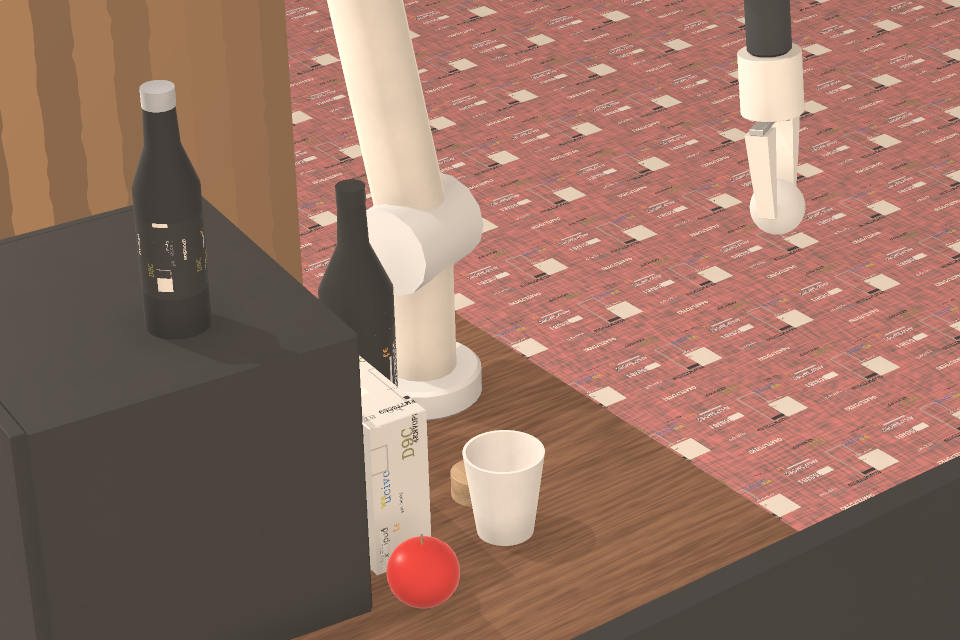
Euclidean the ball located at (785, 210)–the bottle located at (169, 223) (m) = 0.57
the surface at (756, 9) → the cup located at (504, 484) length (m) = 0.52
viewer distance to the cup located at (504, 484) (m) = 2.47
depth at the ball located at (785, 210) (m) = 2.38
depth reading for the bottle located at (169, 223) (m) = 2.23
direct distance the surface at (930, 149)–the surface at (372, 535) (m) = 2.52
